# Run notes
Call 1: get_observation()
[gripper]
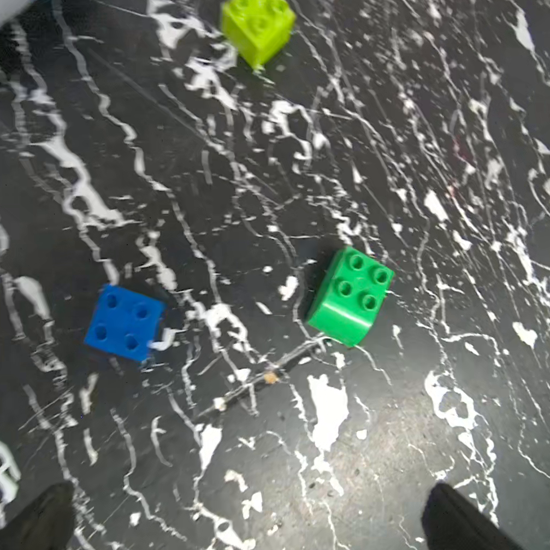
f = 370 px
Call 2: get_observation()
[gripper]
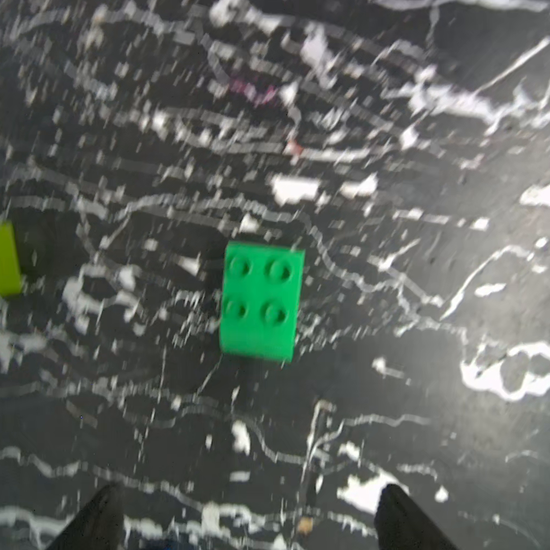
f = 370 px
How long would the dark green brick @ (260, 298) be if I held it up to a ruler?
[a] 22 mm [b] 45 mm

b

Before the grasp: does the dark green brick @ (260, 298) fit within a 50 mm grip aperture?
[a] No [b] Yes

b

